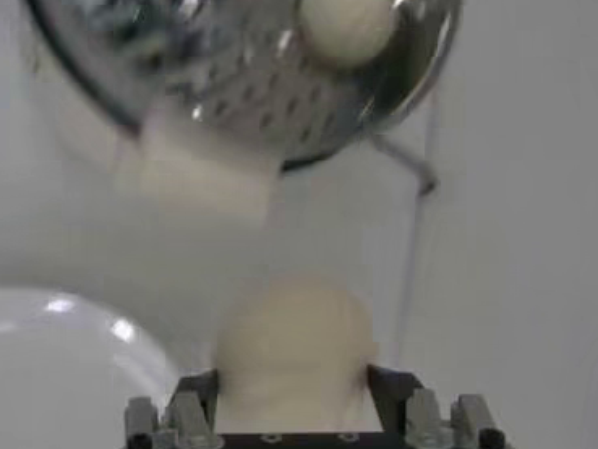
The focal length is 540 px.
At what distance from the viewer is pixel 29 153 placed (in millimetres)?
446

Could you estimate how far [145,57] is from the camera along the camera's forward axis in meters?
0.351

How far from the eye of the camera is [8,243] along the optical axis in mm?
428

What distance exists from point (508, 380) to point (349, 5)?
0.418 m

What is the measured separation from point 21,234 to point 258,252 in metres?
0.215

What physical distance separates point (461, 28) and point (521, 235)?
0.806 ft

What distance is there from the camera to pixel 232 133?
1.025 ft

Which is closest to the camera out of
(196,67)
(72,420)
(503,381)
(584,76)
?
(196,67)

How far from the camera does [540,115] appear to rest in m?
0.650

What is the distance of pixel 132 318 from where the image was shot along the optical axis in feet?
1.527

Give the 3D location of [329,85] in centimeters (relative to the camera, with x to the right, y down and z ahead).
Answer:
(2.3, -10.5, 41.5)

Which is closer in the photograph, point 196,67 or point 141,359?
point 196,67

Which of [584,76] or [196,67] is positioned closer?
[196,67]

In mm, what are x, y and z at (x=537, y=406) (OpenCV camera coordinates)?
(261, 199, 583)

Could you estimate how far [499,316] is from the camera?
23.10 inches

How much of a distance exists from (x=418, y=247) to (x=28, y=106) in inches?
16.81

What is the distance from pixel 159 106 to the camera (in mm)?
301

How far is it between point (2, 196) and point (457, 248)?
44.7 cm

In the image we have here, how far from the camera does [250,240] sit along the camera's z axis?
528 millimetres

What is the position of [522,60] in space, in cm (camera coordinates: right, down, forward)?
(26.2, -19.1, 65.2)

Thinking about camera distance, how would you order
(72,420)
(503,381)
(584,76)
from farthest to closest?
(584,76) → (503,381) → (72,420)

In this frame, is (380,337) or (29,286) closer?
(29,286)

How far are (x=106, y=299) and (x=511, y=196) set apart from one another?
45.0cm
